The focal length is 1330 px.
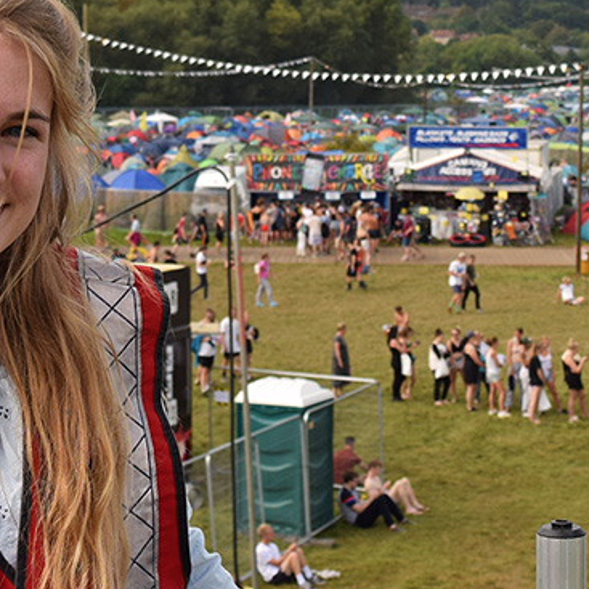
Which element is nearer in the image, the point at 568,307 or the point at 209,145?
the point at 568,307

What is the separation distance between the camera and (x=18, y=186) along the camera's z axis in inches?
57.2

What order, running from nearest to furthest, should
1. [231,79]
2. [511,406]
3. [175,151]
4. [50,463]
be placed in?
[50,463], [511,406], [175,151], [231,79]

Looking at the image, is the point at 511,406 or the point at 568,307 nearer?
the point at 511,406

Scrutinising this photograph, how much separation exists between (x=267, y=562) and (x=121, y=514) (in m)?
11.2

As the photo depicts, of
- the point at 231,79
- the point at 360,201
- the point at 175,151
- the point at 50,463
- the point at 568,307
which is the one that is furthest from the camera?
the point at 231,79

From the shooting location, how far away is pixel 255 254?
32081 millimetres

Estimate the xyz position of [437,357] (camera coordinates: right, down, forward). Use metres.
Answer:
(1.99, 0.86, 18.90)

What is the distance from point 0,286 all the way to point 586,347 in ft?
69.2

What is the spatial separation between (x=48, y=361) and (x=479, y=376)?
57.1ft

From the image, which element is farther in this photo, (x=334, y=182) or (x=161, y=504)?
(x=334, y=182)

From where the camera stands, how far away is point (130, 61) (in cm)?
7703

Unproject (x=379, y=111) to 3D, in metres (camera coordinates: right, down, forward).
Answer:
(4.98, -10.70, 77.92)

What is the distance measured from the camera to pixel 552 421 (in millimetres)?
17962

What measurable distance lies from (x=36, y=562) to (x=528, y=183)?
3236 centimetres

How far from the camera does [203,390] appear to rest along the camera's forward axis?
19.0m

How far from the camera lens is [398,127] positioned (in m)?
53.9

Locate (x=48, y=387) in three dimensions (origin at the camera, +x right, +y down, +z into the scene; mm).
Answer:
(-278, 106, 1509)

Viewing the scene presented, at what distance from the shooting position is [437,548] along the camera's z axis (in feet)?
44.1

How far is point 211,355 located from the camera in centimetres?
1865

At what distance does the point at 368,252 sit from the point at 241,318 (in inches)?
774

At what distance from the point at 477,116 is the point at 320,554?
59744mm

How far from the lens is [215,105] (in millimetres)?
77652
